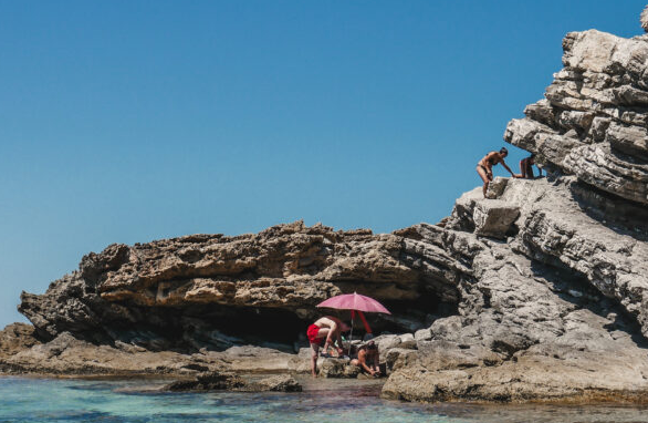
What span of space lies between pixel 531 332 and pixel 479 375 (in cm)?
295

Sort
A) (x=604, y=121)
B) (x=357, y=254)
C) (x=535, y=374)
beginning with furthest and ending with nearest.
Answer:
(x=357, y=254) > (x=604, y=121) > (x=535, y=374)

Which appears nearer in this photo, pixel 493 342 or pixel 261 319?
pixel 493 342

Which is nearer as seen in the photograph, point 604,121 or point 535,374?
point 535,374

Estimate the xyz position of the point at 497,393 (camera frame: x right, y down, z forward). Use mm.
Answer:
(3634, 3832, 15330)

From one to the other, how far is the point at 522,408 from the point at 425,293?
15.0 metres

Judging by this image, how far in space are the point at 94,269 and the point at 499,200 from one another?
17221 mm

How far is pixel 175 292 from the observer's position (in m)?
29.4

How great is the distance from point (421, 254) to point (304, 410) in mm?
12227

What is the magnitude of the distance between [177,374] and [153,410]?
9983 millimetres

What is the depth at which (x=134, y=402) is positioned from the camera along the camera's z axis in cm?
1727

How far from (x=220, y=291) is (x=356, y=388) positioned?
11.0 meters

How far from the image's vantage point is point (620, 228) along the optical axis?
18573 millimetres

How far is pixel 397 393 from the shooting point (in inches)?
637

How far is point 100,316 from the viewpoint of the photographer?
31494 mm

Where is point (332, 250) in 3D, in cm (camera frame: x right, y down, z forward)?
(33, 161, 2964)

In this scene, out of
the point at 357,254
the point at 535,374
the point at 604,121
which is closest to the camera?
the point at 535,374

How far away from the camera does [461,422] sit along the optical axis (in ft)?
41.4

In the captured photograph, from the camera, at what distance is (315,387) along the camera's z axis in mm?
19685

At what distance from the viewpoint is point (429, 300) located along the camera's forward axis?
29.7 meters

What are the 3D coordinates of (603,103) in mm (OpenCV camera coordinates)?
(7515, -2891, 20194)

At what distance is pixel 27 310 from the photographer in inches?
1318

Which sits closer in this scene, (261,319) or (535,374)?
(535,374)
